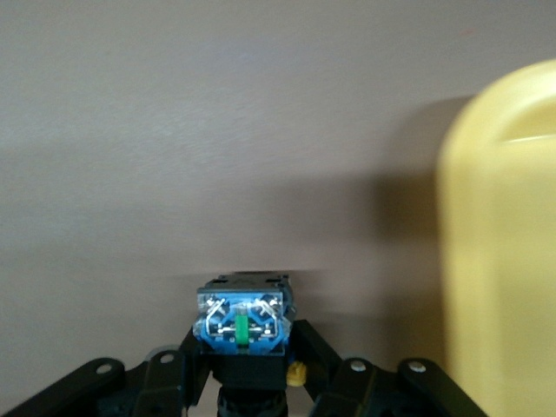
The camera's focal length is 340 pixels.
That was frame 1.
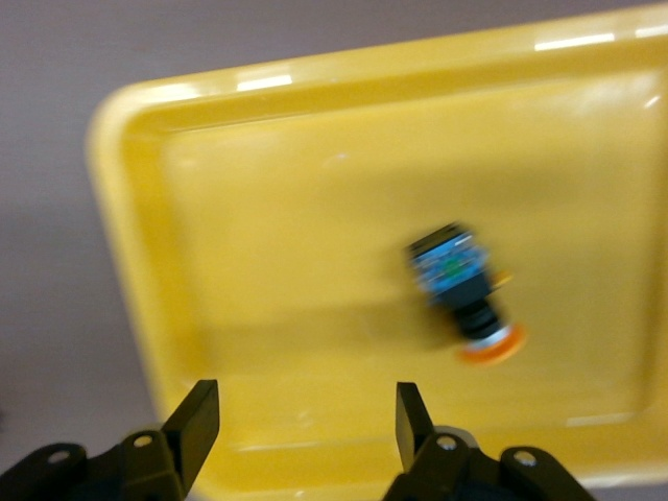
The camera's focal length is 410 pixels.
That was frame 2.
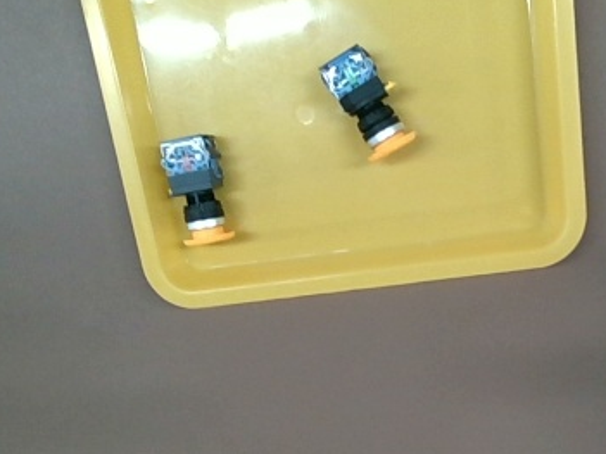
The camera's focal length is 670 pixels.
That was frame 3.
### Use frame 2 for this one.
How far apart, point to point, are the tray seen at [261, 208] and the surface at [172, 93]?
Between the tray seen at [261, 208] and the surface at [172, 93], the distance is 7.5 cm.

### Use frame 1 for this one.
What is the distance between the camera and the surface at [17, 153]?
The camera's distance to the surface at [17, 153] comes out to 17.4 cm.

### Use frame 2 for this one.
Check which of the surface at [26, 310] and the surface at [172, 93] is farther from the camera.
Depth comparison of the surface at [26, 310] and the surface at [172, 93]: the farther is the surface at [26, 310].

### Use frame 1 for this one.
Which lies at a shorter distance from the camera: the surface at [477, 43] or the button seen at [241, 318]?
Measured from the camera, the closer of the surface at [477, 43] and the button seen at [241, 318] is the button seen at [241, 318].

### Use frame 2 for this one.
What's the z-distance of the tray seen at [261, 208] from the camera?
The distance between the lens and the tray seen at [261, 208] is 23.5 cm.

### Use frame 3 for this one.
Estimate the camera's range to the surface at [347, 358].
In camera coordinates, the surface at [347, 358] has a depth of 53.6 cm.

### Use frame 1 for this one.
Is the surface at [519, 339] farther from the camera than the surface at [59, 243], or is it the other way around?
Checking the surface at [519, 339] against the surface at [59, 243], the farther from the camera turns out to be the surface at [59, 243].

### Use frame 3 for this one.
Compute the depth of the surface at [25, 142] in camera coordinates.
The surface at [25, 142] appears at a camera distance of 55.9 cm.

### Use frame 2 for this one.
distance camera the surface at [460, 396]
Along the camera's viewing axis, the surface at [460, 396] is 26.2 cm out.

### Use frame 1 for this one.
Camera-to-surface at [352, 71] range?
The camera depth at the surface at [352, 71] is 14.9 cm.

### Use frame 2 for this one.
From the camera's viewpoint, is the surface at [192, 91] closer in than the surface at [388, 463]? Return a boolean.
true

